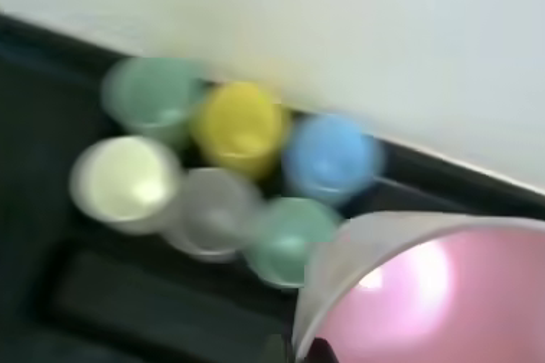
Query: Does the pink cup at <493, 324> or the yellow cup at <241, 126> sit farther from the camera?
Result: yellow cup
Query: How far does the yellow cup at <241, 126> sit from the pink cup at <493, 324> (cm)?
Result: 32.9
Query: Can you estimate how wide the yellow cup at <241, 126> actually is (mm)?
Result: 81
